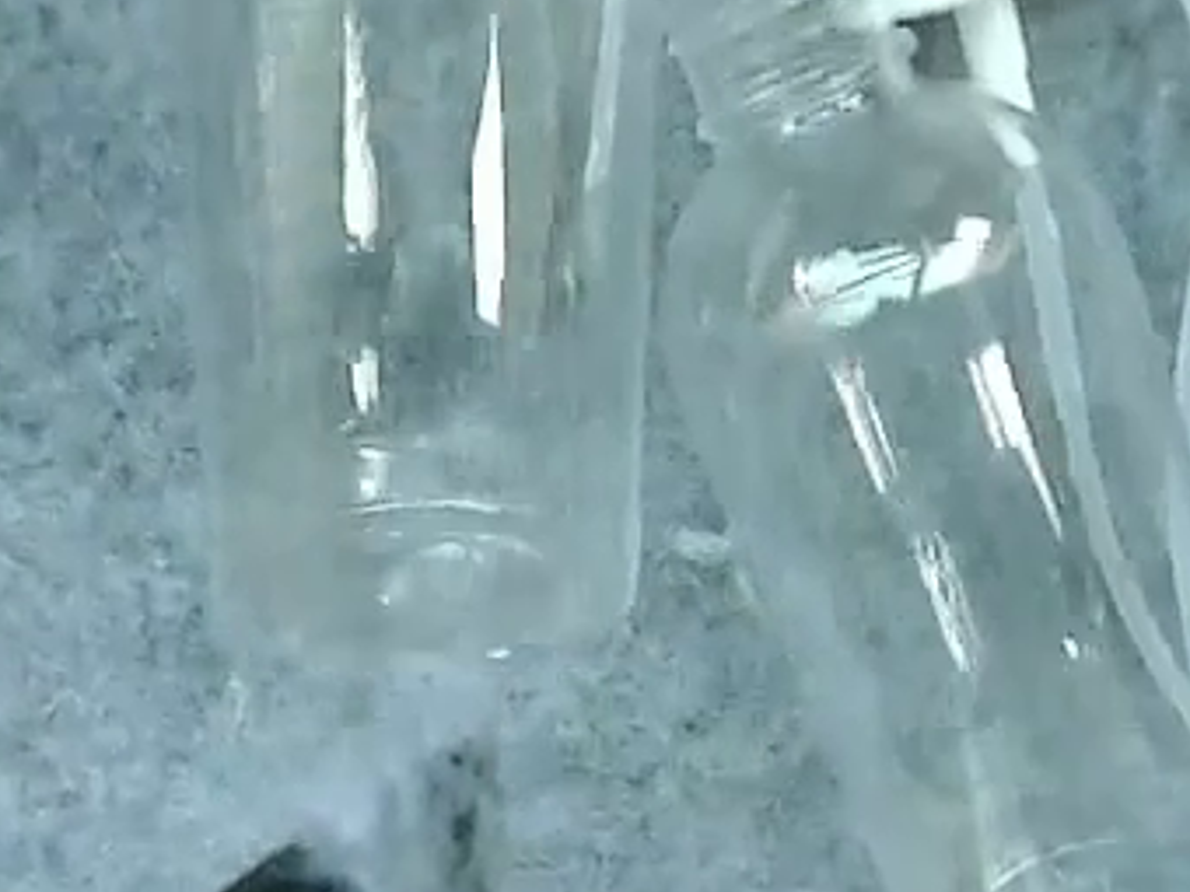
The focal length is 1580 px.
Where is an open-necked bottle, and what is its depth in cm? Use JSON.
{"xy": [978, 564], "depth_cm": 17.3}
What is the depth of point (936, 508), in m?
0.170
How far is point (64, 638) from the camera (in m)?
0.184
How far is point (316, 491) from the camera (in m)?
0.176
